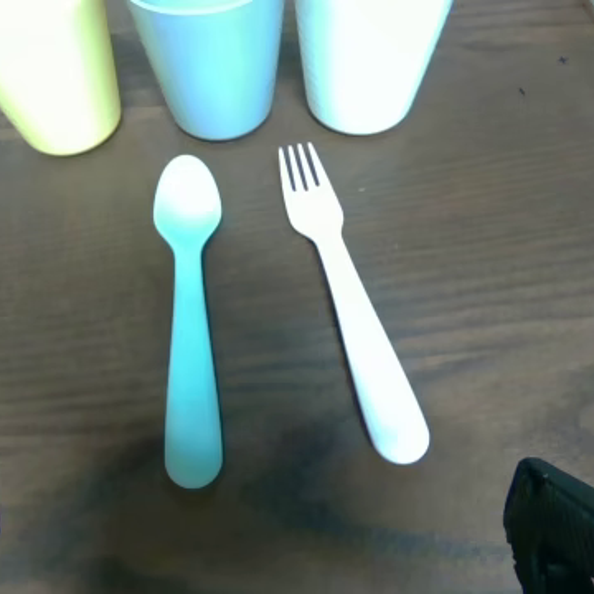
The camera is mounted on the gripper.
Tell me whether the fork is left or right of the end effector.

Right

Lateral offset, tool tip to the spoon? Use cm.

Left 2.2 centimeters

Depth of the spoon from the viewer? Use cm.

Around 23.1 centimeters

